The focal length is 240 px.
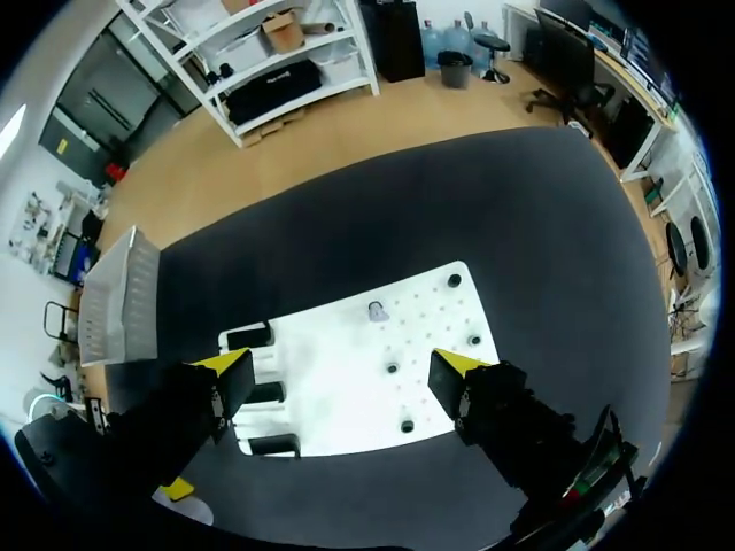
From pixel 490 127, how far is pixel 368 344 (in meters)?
1.582

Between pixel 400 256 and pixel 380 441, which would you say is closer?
pixel 380 441

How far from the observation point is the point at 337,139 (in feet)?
4.567

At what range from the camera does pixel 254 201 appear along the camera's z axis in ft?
4.581

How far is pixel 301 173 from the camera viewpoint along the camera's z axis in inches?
53.78

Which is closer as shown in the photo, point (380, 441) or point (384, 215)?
point (380, 441)

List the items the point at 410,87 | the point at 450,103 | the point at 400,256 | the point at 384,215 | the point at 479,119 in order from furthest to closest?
the point at 410,87, the point at 450,103, the point at 479,119, the point at 384,215, the point at 400,256

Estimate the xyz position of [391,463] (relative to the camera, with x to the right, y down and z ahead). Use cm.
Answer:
(4.0, 19.5, 18.3)

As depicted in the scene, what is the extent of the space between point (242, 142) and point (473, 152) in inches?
75.76

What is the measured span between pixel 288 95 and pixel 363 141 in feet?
2.459

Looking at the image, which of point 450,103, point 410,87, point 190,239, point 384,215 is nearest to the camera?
point 384,215

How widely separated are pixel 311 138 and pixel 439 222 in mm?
1503

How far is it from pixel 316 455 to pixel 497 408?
0.224 metres

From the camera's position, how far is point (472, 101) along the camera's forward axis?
1.258m

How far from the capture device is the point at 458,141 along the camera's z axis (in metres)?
0.283

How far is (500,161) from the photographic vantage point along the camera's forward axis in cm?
25.8

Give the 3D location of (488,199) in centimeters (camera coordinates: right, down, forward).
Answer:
(16.2, -8.1, 24.6)

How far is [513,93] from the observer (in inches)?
47.99

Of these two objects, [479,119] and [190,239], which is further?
[479,119]

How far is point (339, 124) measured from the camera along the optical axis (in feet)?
4.732

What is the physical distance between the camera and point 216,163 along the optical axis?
168.3cm

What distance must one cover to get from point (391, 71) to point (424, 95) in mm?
363

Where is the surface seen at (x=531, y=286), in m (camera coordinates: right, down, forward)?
(0.189, 0.019, 0.204)
